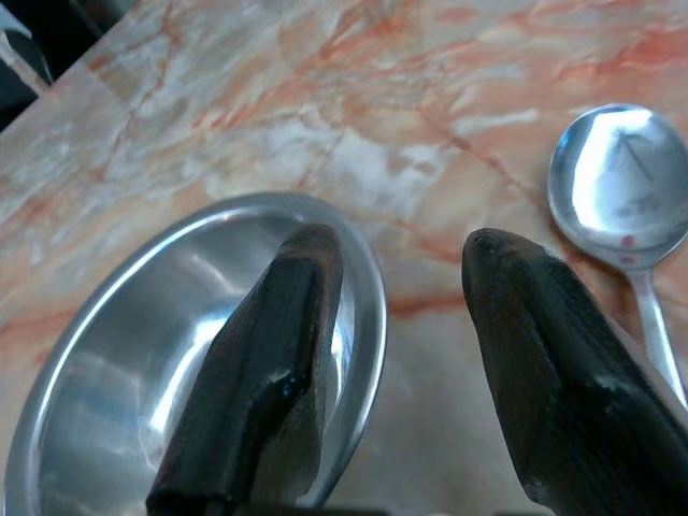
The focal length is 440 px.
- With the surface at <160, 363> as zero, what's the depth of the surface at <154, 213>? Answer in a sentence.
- From the viewpoint, the surface at <154, 213> is farther than the surface at <160, 363> by approximately 11.5 cm.
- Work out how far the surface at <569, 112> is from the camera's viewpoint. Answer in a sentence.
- The surface at <569, 112> appears at a camera distance of 18.9 cm.
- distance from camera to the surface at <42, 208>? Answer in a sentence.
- As far as I can tell, the surface at <42, 208> is 37.5 cm from the camera.
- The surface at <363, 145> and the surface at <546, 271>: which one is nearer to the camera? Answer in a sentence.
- Comparing the surface at <363, 145> with the surface at <546, 271>, the nearer to the camera is the surface at <546, 271>.
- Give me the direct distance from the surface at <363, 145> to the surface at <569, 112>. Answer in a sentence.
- distance from the surface at <363, 145> to the surface at <569, 112> is roughly 9.9 cm
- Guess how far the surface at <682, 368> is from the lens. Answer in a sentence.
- From where the picture was taken, the surface at <682, 368> is about 11.4 cm away.
